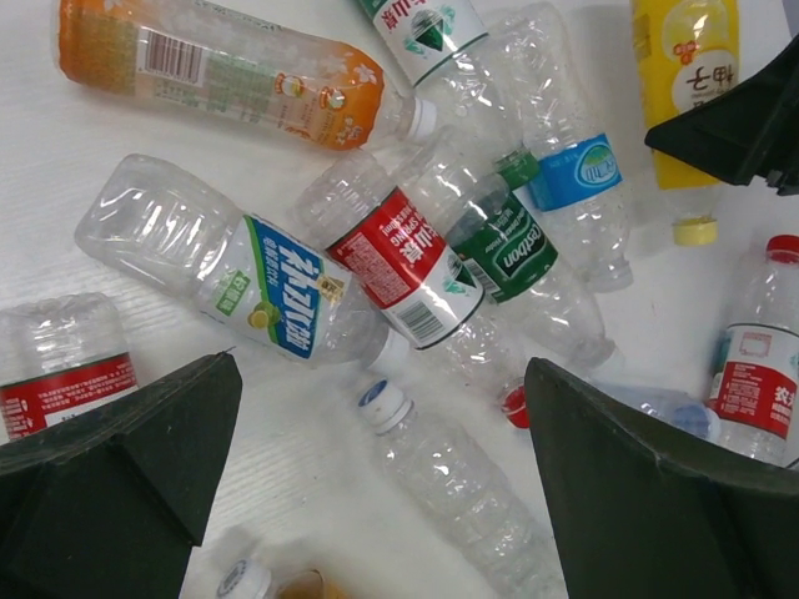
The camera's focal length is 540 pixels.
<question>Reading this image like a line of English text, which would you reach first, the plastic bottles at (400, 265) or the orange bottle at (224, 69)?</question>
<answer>The orange bottle.</answer>
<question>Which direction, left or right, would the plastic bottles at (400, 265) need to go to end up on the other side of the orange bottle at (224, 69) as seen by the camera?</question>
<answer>Left.</answer>
